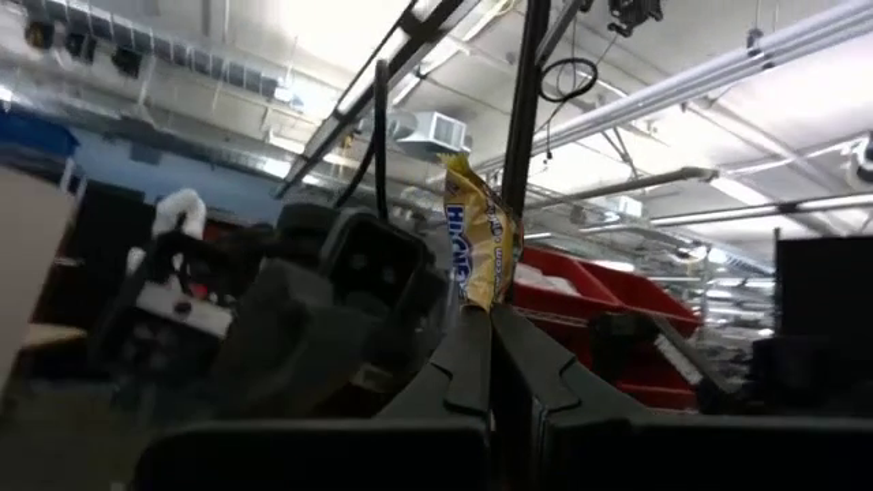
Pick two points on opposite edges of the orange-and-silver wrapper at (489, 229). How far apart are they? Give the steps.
Actual size ≈ 2.0 cm
Edge pixels: (448, 235), (520, 225)
Size in the image = √((520 − 448)² + (235 − 225)²) = 73 px
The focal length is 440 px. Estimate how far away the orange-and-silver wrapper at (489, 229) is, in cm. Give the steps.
Distance = focal length × actual size ÷ size in the image = 440 × 2.0 ÷ 73 = 12.1 cm
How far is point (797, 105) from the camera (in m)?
2.955
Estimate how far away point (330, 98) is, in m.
3.725
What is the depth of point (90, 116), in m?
3.896
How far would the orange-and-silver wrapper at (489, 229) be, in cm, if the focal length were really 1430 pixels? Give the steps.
Distance = focal length × actual size ÷ size in the image = 1430 × 2.0 ÷ 73 = 39.2 cm
